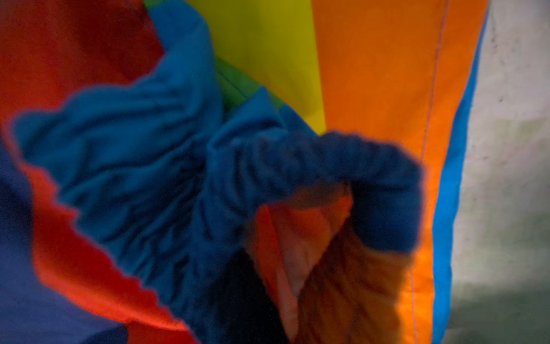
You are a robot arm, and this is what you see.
The sideways correction needed to align the end effector with the blue cloth at (x=451, y=173) is 0.097 m to the right.
The vertical component of the blue cloth at (x=451, y=173)'s offset from the gripper axis, in the wrist image, is 0.048 m up.
In the gripper's forward direction, the gap from the tips to the blue cloth at (x=451, y=173) measures 0.030 m.
